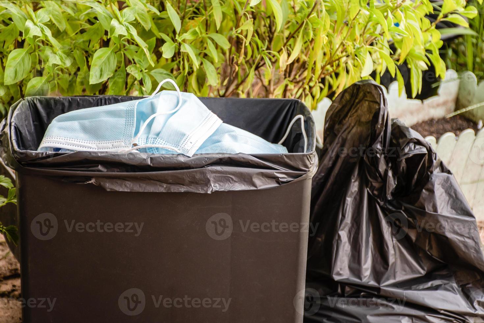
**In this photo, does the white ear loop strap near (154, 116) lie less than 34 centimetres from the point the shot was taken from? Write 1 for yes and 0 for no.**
0

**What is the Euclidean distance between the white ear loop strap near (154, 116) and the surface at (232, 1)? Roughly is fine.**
Roughly 19 centimetres.

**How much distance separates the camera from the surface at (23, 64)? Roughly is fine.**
Roughly 67 centimetres.

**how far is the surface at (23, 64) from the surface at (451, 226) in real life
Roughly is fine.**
Roughly 51 centimetres.

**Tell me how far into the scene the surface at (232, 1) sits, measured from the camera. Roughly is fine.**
Roughly 71 centimetres.

